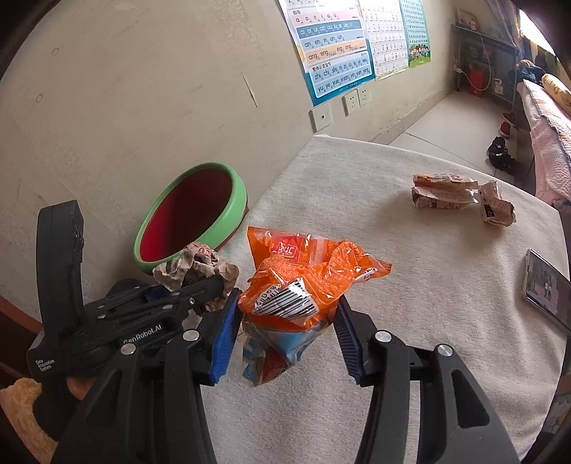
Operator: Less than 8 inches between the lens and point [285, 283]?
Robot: Yes.
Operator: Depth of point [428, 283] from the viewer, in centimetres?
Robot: Approx. 19.6 centimetres.
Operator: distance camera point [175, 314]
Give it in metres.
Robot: Approx. 0.114 metres.
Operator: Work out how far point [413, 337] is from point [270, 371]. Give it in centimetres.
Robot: Approx. 15.1 centimetres.
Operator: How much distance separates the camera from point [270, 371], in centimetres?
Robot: Approx. 10.3 centimetres.
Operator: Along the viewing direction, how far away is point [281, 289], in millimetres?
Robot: Approx. 96 millimetres.
